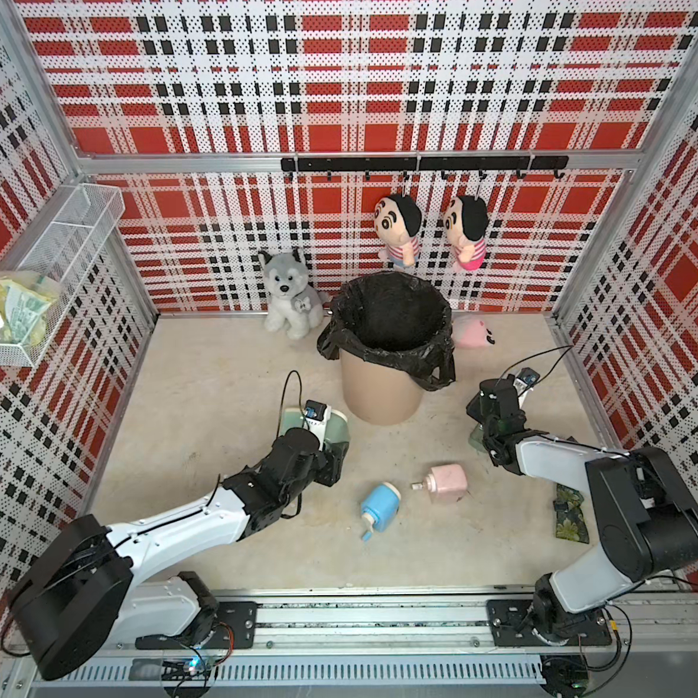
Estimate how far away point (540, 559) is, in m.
0.817
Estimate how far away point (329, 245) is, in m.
1.120
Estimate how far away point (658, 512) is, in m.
0.482
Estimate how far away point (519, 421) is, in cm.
75.1
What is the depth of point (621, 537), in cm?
47.2
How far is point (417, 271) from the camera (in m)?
1.197
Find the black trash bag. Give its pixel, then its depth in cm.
(393, 317), 98.8 cm
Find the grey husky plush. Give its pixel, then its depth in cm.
(295, 306), 111.0 cm
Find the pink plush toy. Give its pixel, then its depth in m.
(474, 334), 1.096 m
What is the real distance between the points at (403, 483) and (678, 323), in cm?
63.3
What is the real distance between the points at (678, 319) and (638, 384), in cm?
17.8
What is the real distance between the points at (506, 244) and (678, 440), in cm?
57.6
